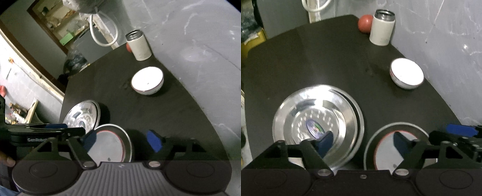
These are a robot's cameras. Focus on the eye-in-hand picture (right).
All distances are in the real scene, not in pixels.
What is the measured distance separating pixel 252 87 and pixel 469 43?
0.538 meters

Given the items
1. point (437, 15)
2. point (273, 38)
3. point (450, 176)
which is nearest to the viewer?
point (450, 176)

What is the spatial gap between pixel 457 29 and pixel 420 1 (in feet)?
0.384

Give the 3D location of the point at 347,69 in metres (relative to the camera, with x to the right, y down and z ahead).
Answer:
(-0.037, -0.072, 0.329)

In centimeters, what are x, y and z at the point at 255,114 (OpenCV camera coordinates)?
(-25.2, 3.7, 23.9)

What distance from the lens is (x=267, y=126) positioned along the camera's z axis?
0.757 feet

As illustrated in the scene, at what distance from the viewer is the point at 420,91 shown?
0.315 metres

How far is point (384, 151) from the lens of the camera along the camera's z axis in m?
0.185

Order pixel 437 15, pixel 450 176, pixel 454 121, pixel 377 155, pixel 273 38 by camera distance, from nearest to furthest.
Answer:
pixel 450 176 < pixel 377 155 < pixel 437 15 < pixel 454 121 < pixel 273 38

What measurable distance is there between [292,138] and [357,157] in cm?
12.5

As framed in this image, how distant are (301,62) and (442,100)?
39.8 cm

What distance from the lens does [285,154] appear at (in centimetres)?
7.1

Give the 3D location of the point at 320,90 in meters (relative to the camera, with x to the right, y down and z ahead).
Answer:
(-0.081, -0.014, 0.253)

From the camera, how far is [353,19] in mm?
483

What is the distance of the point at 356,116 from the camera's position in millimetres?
233

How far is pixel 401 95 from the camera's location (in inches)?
11.90

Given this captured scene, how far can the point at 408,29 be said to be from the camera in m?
0.324

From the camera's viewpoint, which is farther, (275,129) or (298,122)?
(298,122)

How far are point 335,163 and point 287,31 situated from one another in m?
0.498

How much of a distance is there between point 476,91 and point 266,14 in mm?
1261

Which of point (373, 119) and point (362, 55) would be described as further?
point (362, 55)

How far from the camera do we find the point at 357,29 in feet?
1.439

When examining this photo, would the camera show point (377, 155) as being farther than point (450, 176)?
Yes
